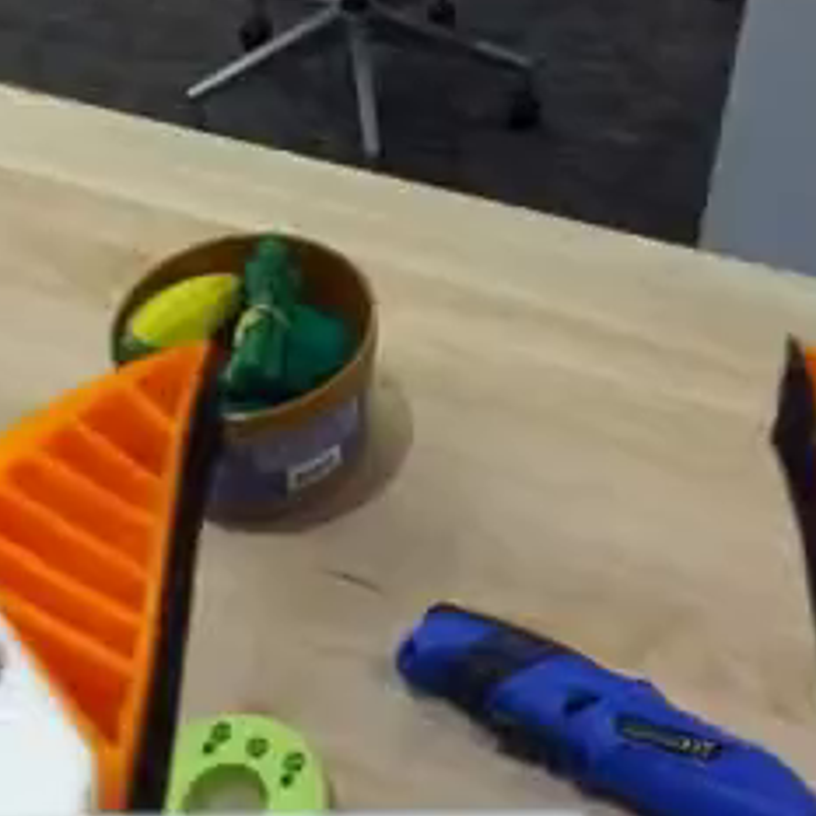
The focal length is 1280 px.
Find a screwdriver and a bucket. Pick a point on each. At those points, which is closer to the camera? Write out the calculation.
Screwdriver: pixel (576, 716), depth ≈ 58.2 cm
Bucket: pixel (295, 446), depth ≈ 66.3 cm
Compare the depths: 58.2 < 66.3
Closer: screwdriver
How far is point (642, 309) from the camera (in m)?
0.821
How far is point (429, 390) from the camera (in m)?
0.771
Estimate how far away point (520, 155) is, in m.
2.259
